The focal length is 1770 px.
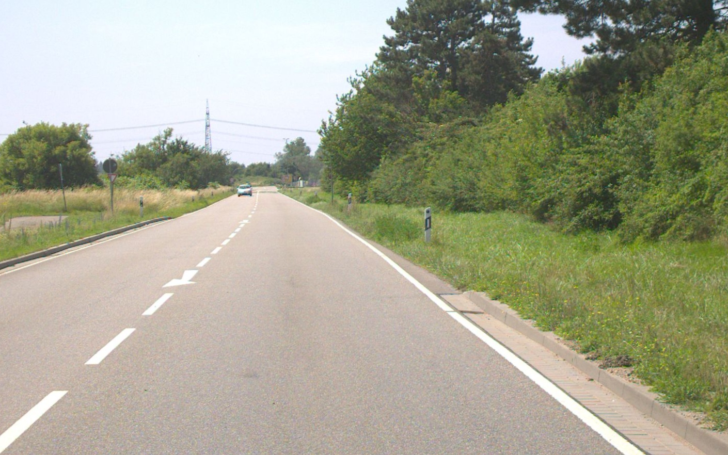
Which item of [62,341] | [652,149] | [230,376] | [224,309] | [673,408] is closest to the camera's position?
[673,408]

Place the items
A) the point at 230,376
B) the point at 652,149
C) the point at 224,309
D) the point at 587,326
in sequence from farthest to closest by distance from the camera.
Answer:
the point at 652,149 > the point at 224,309 > the point at 587,326 > the point at 230,376

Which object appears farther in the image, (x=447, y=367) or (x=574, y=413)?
(x=447, y=367)

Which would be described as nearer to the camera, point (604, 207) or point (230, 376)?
point (230, 376)

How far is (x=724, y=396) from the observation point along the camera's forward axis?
451 inches

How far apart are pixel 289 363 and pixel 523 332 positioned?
12.4 feet

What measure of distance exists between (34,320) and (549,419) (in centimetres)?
1076

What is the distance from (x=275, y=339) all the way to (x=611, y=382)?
478cm

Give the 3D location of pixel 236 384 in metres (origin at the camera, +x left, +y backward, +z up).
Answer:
(0.98, -13.65, -1.20)

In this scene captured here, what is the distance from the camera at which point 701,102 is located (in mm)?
34618

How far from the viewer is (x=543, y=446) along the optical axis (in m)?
10.3

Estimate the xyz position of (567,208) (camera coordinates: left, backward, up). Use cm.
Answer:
(-551, -4787, 51)

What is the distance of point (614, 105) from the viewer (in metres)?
43.8

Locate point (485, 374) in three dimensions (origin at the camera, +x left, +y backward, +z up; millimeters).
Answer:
(-976, -14207, -1170)

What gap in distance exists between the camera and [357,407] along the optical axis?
12247 millimetres

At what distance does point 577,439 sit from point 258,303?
12.2m

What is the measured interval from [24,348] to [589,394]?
6.50 metres

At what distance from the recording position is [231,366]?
49.4ft

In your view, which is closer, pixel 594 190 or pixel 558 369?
pixel 558 369

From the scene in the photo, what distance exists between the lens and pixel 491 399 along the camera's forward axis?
41.0ft

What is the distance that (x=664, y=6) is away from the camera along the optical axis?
40.9 metres

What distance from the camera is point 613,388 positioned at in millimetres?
13235

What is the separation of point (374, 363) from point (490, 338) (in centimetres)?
253
